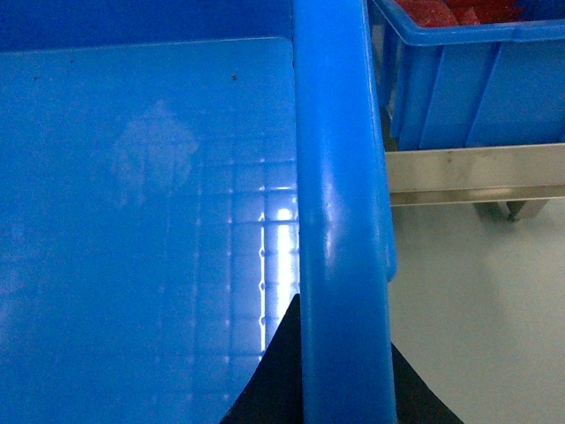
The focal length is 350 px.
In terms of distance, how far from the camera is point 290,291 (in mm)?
215

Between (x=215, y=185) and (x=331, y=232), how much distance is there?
184mm

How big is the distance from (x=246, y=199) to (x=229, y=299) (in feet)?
0.217

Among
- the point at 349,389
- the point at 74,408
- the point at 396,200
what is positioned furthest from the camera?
the point at 396,200

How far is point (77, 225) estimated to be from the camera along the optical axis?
24.0cm

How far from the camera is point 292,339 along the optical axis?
0.074 metres

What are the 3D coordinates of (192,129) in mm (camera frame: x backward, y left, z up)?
(-258, 70, 66)

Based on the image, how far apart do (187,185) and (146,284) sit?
7.1 cm

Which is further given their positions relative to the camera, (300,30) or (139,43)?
(139,43)

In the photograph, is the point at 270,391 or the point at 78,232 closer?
the point at 270,391

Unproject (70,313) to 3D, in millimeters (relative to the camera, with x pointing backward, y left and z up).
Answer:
(-220, 137, -59)

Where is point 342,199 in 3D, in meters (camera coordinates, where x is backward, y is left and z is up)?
(-0.069, -0.011, 0.004)

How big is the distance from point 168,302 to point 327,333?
178 mm

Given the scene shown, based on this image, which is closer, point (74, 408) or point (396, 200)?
point (74, 408)

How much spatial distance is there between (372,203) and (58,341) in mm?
228

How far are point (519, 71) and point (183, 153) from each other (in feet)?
1.281

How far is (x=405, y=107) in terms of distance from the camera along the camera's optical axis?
1.494 ft

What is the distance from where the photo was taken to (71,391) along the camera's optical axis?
8.02 inches

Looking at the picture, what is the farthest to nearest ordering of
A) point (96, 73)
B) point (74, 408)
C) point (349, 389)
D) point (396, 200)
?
point (396, 200), point (96, 73), point (74, 408), point (349, 389)

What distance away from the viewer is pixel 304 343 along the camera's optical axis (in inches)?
2.55

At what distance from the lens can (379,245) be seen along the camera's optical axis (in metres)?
0.068

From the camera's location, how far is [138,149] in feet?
0.835

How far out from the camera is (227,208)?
0.235 meters
